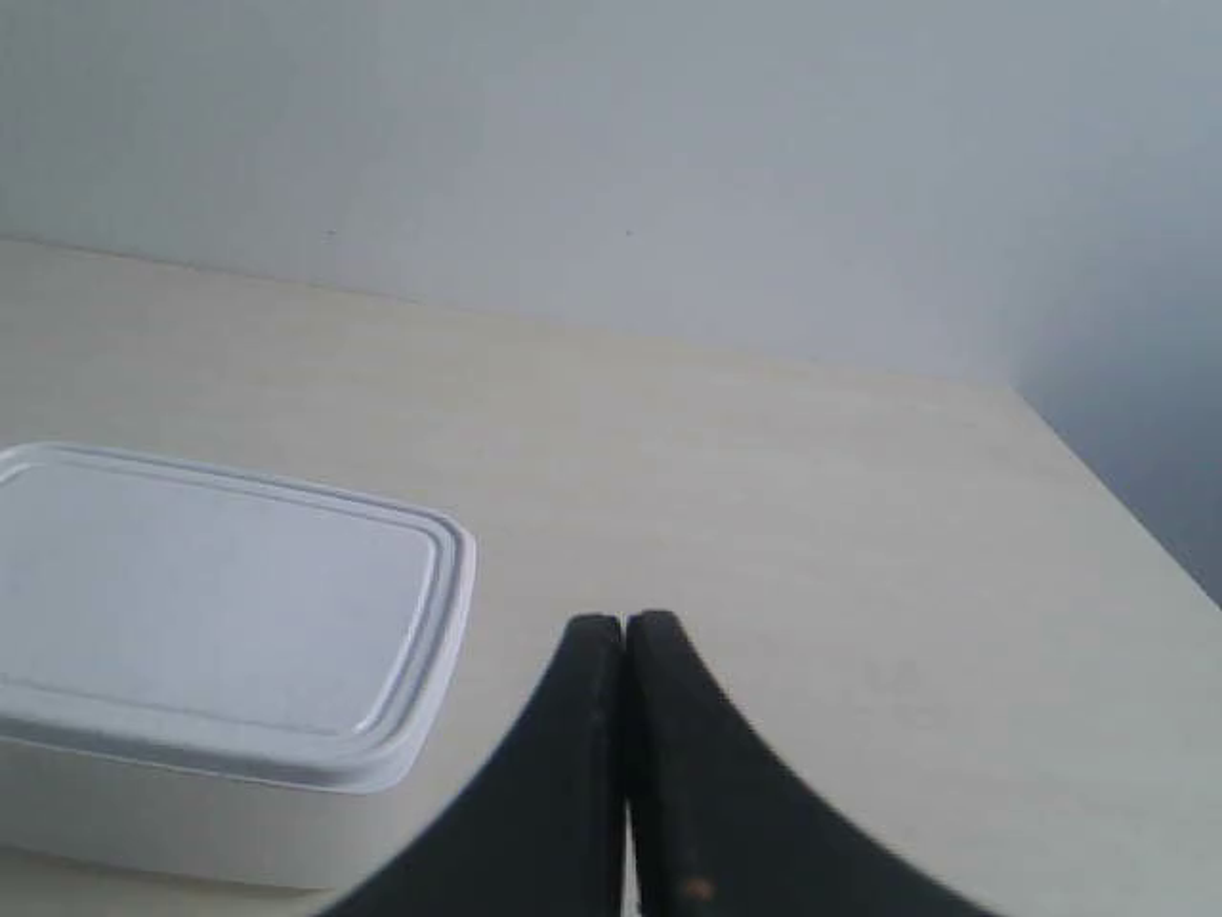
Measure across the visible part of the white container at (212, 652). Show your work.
True size ≈ 13.8 cm
Opposite edges: (177, 872), (244, 474)
Size in pixels = √((244 − 177)² + (872 − 474)²) = 404 px
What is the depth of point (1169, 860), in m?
0.360
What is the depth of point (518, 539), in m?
0.472
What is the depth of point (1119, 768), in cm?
40.1
